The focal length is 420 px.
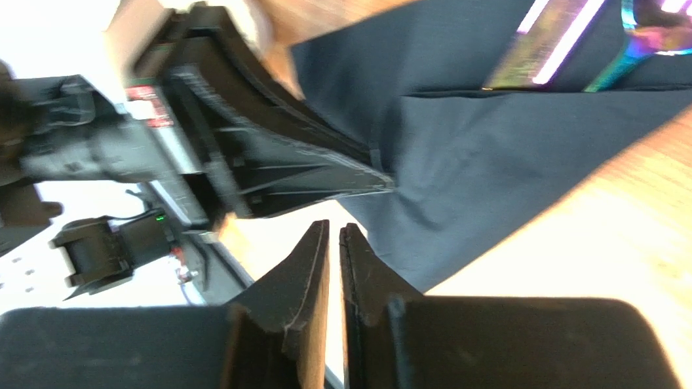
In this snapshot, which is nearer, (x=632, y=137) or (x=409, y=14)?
(x=632, y=137)

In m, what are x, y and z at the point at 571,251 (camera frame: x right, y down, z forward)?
(0.093, 0.024, 0.177)

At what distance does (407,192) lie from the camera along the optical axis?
0.228m

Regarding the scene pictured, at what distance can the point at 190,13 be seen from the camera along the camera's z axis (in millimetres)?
181

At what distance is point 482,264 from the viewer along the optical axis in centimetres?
21.4

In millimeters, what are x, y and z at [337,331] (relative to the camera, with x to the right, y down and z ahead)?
(-7, 111, 345)

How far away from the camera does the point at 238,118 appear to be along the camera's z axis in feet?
0.575

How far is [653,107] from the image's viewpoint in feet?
0.449

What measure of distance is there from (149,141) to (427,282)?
0.521ft

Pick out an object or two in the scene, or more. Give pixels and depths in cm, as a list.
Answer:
- iridescent utensils [565,27]: 14.9 cm
- napkin [481,154]: 18.9 cm

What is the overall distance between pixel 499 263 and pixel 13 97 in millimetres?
233

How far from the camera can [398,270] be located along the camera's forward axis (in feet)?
0.818

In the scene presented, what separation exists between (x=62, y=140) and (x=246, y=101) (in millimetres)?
92

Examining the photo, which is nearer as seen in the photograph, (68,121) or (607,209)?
(607,209)

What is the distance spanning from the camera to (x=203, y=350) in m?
0.032

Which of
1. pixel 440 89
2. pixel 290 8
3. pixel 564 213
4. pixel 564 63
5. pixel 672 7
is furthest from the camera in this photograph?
pixel 290 8

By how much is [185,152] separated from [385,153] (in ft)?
0.352

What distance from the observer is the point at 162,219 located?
558 mm
